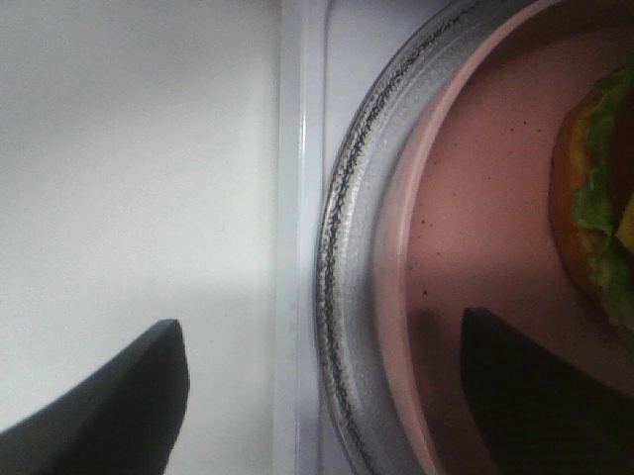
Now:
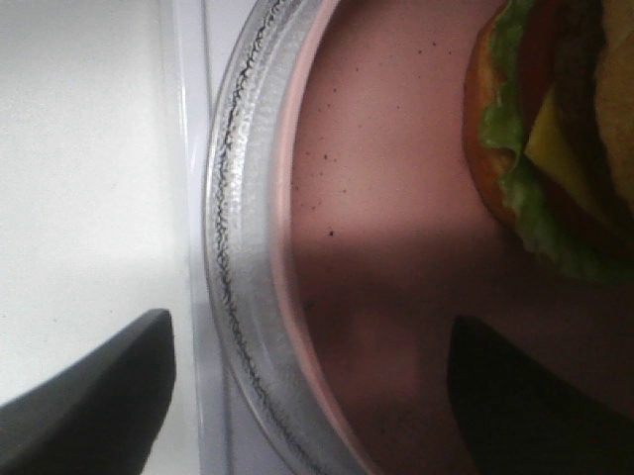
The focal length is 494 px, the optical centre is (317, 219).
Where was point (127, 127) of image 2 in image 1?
[239, 176]
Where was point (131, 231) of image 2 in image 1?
[232, 270]
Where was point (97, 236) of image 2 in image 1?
[203, 272]
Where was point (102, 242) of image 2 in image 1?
[207, 279]
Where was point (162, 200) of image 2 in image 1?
[262, 245]
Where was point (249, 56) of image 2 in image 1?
[374, 132]
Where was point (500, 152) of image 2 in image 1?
[590, 231]
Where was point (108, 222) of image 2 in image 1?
[214, 261]
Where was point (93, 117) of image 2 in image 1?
[212, 166]
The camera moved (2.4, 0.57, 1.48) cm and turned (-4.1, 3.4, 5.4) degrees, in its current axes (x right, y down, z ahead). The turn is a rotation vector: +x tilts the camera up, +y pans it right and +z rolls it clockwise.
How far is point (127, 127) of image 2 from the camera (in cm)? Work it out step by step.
Match in image 1: (239, 176)
Lens distortion: small
With the camera's turn undone = (239, 176) rotated by (4.1, -3.4, -5.4) degrees = (202, 149)
Shift in x = 202 - 127 = 75 px
Pixels from centre = 202 - 317 = -115 px
Depth = (focal length * move right - pixels from centre * move ahead) / shift = (494 * 2.4 - (-115) * 1.48) / 75 = (1185.6 - (-170.2)) / 75 = 1355.8 / 75 = 18.1 cm
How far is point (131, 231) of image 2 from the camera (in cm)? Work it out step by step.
Match in image 1: (232, 270)
Lens distortion: small
With the camera's turn undone = (232, 270) rotated by (4.1, -3.4, -5.4) degrees = (206, 244)
Shift in x = 206 - 131 = 75 px
Pixels from centre = 206 - 317 = -111 px
Depth = (focal length * move right - pixels from centre * move ahead) / shift = (494 * 2.4 - (-111) * 1.48) / 75 = (1185.6 - (-164.28)) / 75 = 1349.88 / 75 = 18.0 cm
